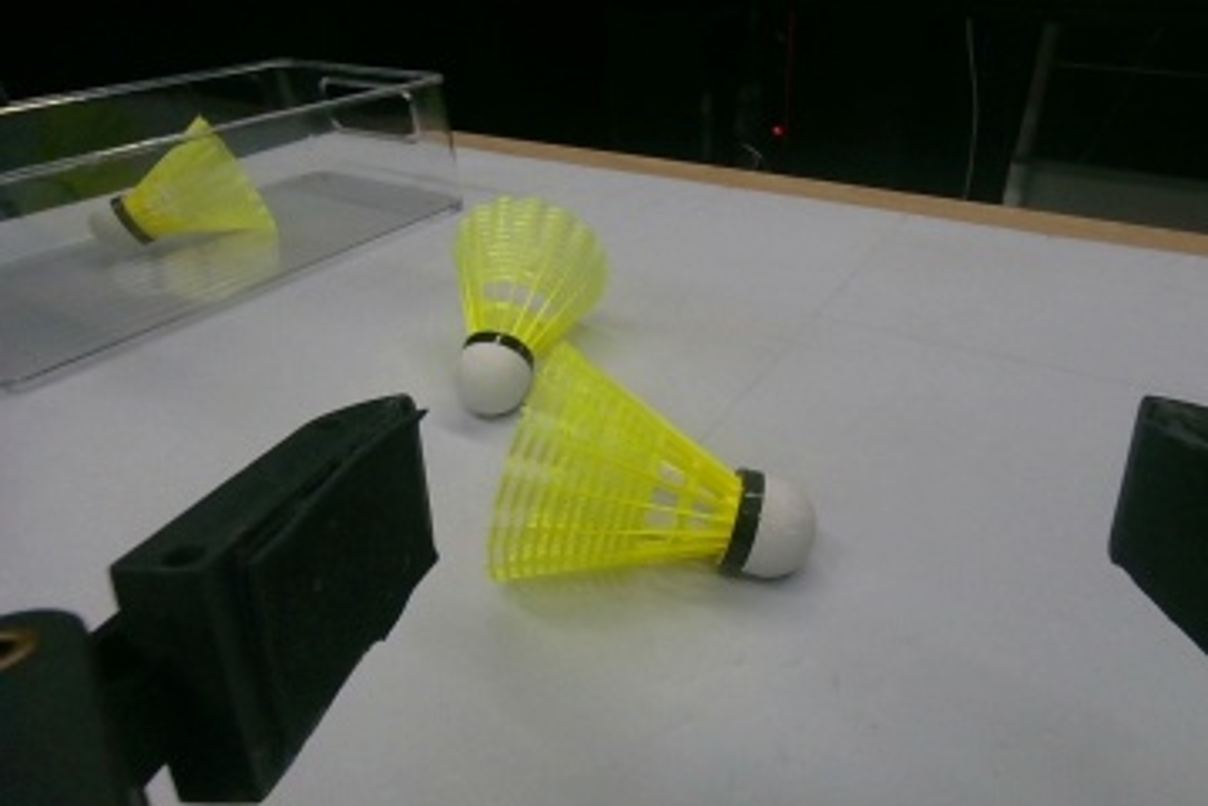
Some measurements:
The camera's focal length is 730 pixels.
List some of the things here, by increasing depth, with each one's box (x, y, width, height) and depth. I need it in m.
yellow shuttlecock: [487, 343, 328, 238], 0.181 m
yellow shuttlecock: [453, 195, 154, 221], 0.275 m
yellow shuttlecock: [91, 118, 184, 134], 0.320 m
clear plastic box: [0, 60, 463, 330], 0.379 m

